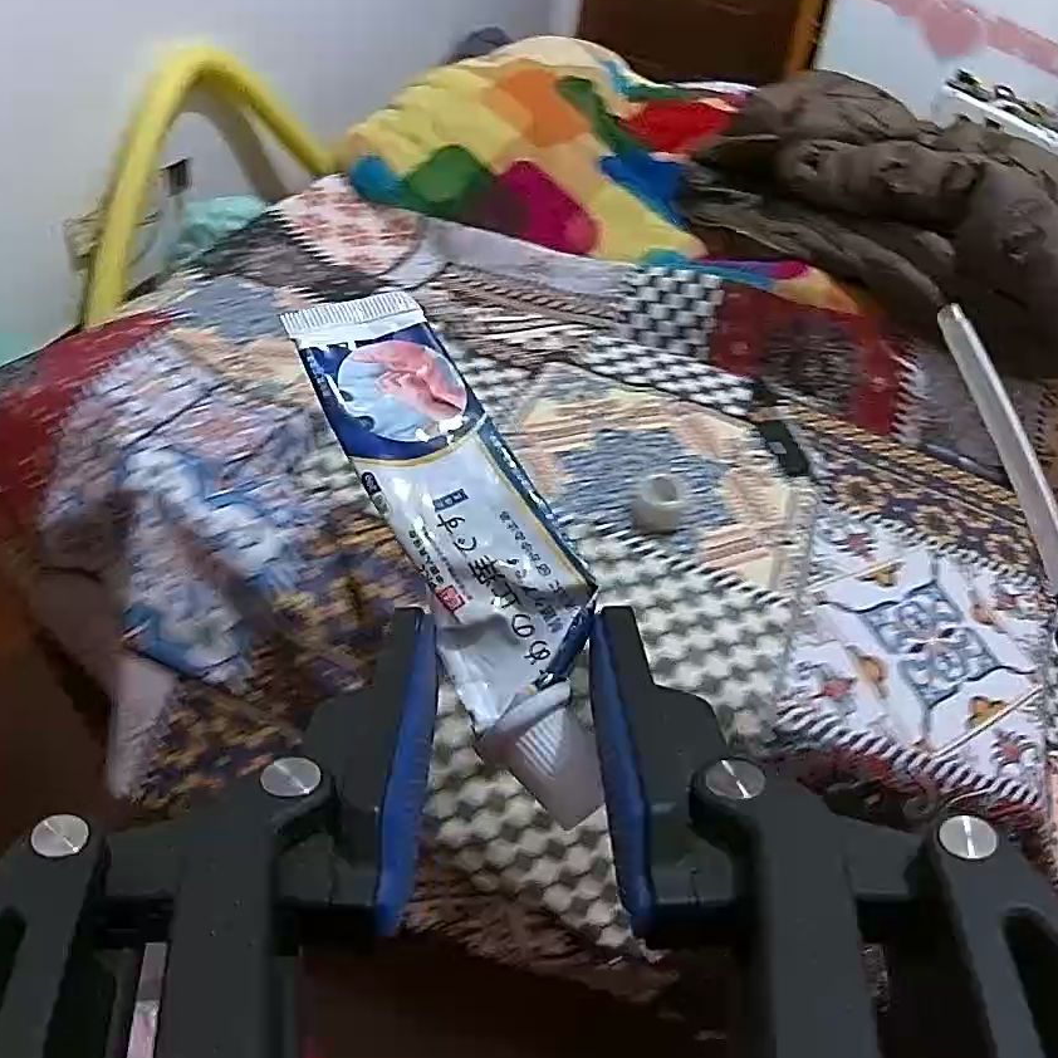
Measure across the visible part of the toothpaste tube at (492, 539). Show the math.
Real size ≈ 2.4 cm
Edge pixels: (421, 573), (549, 514)
Apparent size = √((549 - 421)² + (573 - 514)²) = 141 px
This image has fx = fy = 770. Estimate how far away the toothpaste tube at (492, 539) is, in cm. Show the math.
Depth = focal length × real size / apparent size = 770 × 2.4 / 141 = 13.1 cm
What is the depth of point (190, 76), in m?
1.22
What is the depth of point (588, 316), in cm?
79.5
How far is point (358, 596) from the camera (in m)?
0.46
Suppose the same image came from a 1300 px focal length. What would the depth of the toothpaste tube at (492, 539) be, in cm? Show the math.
Depth = focal length × real size / apparent size = 1300 × 2.4 / 141 = 22.1 cm
